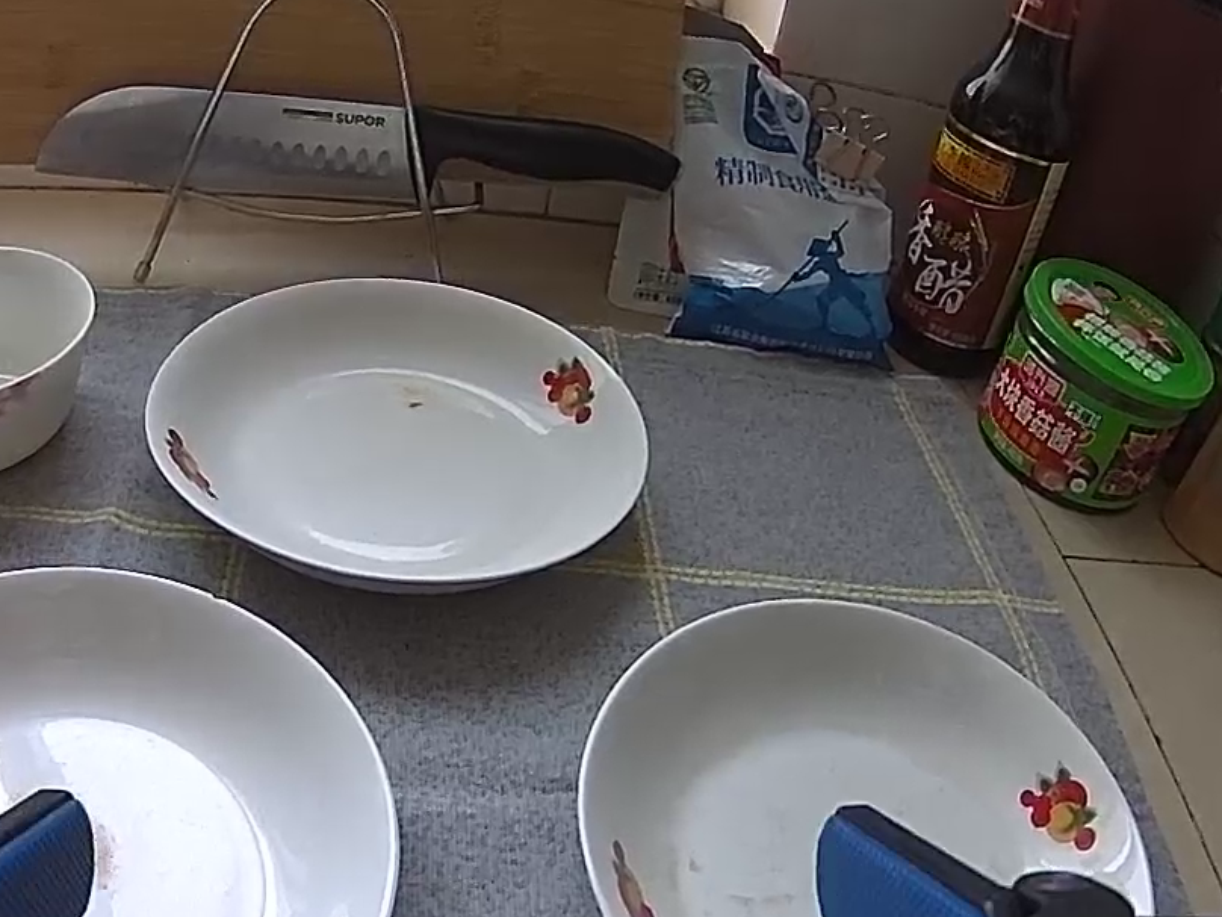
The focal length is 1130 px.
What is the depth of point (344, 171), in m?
0.503
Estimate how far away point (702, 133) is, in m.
0.517
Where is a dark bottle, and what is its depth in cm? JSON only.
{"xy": [971, 236], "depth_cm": 49.5}
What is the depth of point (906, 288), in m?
0.537
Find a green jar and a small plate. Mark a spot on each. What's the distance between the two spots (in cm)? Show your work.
Green jar: pixel (1098, 380), depth ≈ 43.5 cm
Small plate: pixel (392, 435), depth ≈ 43.9 cm
Offset in the image plane ≈ 30.9 cm
Depth offset = 43.9 - 43.5 = 0.4 cm
Distance = √(offset in the image plane² + depth offset²) = √(30.9² + 0.4²) = 30.9 cm
